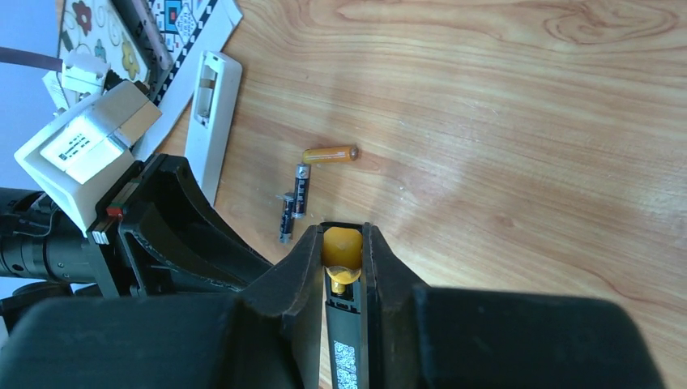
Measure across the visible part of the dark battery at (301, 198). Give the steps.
Physical span ≈ 4.3 cm
Edge pixels: (300, 218), (303, 164)
Span in pixels = √((303 - 300)² + (218 - 164)²) = 54 px
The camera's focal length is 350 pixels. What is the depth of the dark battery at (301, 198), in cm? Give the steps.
Distance from the camera = focal length · physical span / span in pixels = 350 · 4.3 / 54 = 27.9 cm
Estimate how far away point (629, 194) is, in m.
0.153
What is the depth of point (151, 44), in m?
0.359
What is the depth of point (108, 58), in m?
0.417
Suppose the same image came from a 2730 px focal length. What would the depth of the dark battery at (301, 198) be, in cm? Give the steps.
Distance from the camera = focal length · physical span / span in pixels = 2730 · 4.3 / 54 = 217.4 cm
